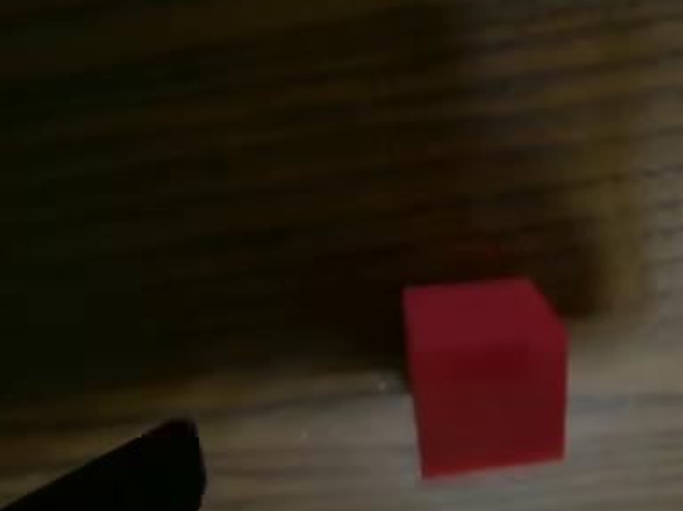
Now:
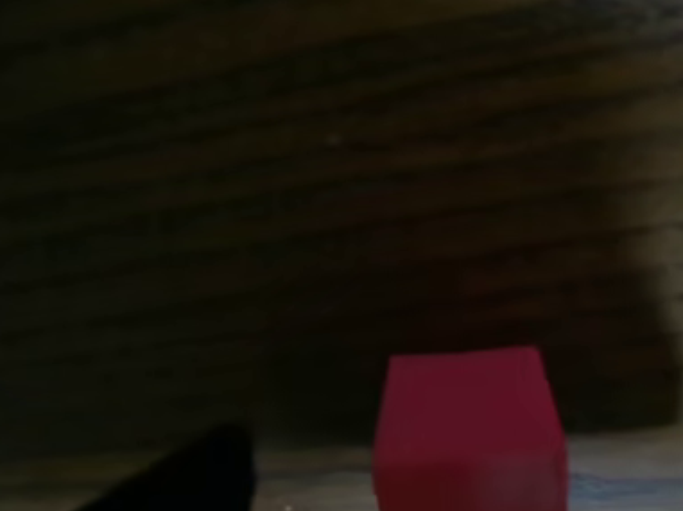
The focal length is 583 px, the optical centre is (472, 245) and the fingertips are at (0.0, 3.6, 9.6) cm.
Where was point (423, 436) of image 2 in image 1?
[451, 329]
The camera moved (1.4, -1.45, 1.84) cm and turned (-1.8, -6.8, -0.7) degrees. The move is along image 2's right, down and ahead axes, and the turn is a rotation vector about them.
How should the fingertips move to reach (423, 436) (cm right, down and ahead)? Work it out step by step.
Same point in image 1: (451, 329)
Lens distortion: small
Corrected for the turn = (451, 329) rotated by (1.8, 6.8, 0.7) degrees = (519, 311)
Shift in y = 311 - 436 = -125 px
Pixels from centre = 311 - 245 = 66 px
Depth = (focal length * move down - pixels from centre * move ahead) / shift = (583 * (-1.45) - 66 * 1.84) / (-125) = (-845.35 - 121.44) / (-125) = -966.79 / (-125) = 7.7 cm
Right of the camera = (x - centre x) * depth / focal length = (423 - 472) * 7.7 / 583 = -0.6 cm
Down from the camera = (y - centre y) * depth / focal length = (436 - 245) * 7.7 / 583 = 2.5 cm
Offset = (right, down, depth) - fingertips = (-0.6, 2.5, 7.7) - (0.0, 3.6, 9.6) = (-0.6, -1.1, -1.9) cm
Between the fingers? maybe
